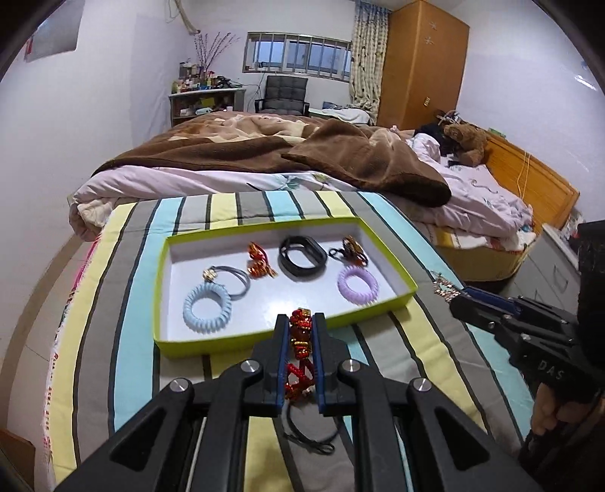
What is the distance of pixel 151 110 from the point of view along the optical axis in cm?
143.3

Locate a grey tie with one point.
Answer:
(233, 277)

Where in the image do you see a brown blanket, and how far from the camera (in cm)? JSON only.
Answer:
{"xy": [340, 155], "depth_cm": 68.3}

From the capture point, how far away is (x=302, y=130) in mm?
914

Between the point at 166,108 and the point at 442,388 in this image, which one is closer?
the point at 442,388

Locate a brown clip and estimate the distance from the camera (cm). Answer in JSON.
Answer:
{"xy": [351, 247], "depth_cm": 29.8}

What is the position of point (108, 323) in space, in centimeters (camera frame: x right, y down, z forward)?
(-21.2, 7.0, 18.8)

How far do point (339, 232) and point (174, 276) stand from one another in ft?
0.788

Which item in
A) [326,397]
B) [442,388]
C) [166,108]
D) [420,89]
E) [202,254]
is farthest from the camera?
[166,108]

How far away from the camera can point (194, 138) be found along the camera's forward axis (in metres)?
0.685

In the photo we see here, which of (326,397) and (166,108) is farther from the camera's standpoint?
(166,108)

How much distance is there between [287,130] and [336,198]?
70.5 centimetres

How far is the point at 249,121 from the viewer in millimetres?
1056

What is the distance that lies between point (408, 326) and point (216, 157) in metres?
0.695

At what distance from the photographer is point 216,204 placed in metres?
0.372

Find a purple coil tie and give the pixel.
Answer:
(357,282)

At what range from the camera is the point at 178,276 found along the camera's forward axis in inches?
10.06

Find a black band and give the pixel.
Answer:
(301, 257)

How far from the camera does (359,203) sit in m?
0.448

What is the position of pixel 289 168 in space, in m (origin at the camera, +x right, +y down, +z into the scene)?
(-0.026, -0.265, 0.637)

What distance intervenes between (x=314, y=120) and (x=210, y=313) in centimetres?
156.6

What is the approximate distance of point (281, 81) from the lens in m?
1.918

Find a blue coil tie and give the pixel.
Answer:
[207,308]
